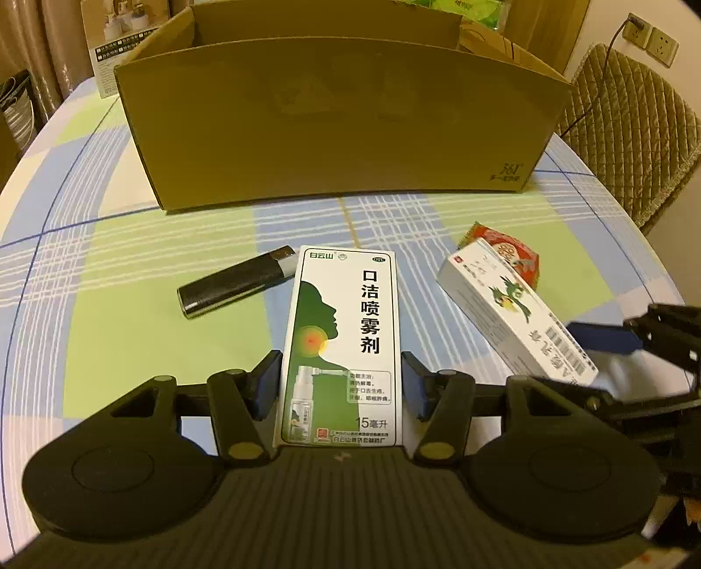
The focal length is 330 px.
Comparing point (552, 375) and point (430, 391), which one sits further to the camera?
point (552, 375)

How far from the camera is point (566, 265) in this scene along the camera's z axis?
0.782ft

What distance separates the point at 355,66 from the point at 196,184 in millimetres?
137

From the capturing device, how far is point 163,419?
0.068m

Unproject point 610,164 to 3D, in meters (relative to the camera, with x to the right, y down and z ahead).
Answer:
(0.675, -0.288, 0.575)

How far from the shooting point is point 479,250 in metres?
0.198

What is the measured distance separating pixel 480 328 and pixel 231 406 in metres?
0.165

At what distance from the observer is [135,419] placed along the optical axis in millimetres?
62

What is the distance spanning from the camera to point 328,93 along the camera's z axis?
0.573ft

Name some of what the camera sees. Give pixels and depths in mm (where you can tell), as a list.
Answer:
- open cardboard box [332,131]: 200 mm
- black lighter [236,285]: 190 mm
- green-and-white spray box [339,342]: 141 mm
- quilted chair [631,131]

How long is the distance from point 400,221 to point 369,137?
6.9 cm

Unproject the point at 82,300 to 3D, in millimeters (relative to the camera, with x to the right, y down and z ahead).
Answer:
(-185, 16, 179)

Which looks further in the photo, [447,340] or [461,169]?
[461,169]

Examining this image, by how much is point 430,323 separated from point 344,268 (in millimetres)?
71

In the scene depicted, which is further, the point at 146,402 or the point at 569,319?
the point at 569,319

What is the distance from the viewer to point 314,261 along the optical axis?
0.168 m

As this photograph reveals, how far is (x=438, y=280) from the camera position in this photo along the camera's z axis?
0.212 m

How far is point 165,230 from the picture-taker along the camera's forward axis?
22.1 cm
